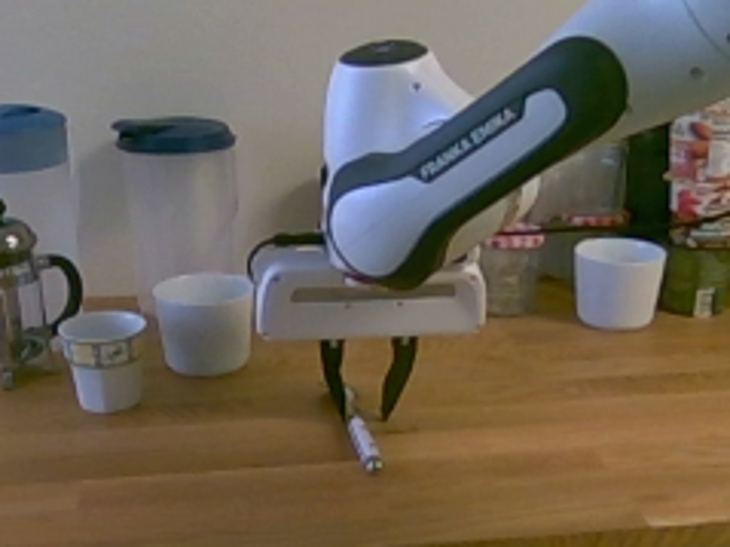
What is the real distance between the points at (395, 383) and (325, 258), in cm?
14.9
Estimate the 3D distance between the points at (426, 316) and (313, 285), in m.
0.103
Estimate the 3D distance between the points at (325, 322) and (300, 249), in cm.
6.8
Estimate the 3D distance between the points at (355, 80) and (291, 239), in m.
0.156
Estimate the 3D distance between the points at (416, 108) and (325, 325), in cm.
21.9
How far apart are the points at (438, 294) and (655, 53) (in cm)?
36.4
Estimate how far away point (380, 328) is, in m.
1.062
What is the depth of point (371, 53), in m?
0.918
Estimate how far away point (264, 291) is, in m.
1.028
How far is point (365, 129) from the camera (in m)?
0.923
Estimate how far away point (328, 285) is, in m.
1.034
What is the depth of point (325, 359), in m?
1.085
